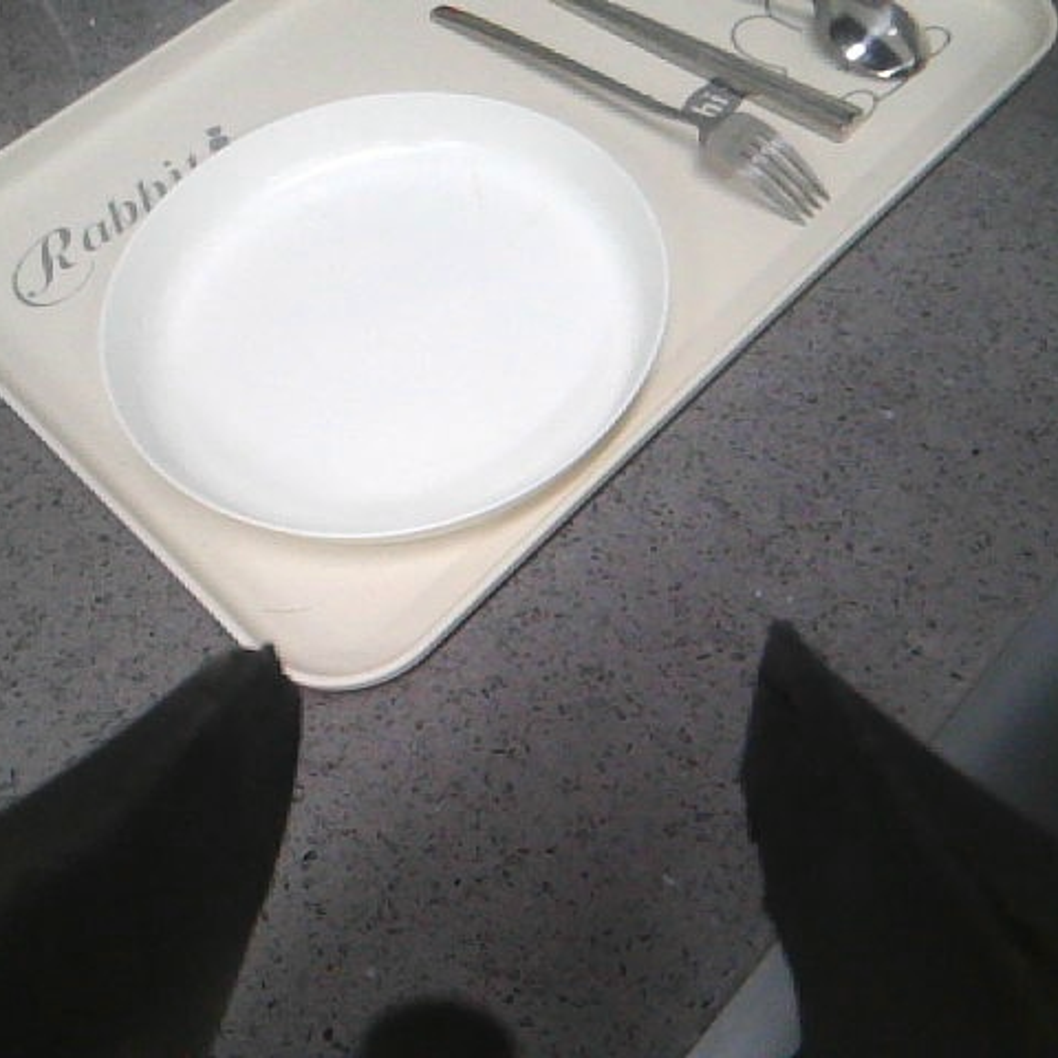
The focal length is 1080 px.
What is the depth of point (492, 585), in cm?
31.0
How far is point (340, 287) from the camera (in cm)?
37.3
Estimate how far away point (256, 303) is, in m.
0.37
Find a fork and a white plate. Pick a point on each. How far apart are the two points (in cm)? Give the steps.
Fork: at (743, 148), depth ≈ 37.4 cm
White plate: at (391, 314), depth ≈ 36.6 cm
Gap across the image ≈ 13.4 cm
Depth gap = 37.4 − 36.6 = 0.8 cm
Distance = √(gap across the image² + depth gap²) = √(13.4² + 0.8²) = 13.4 cm
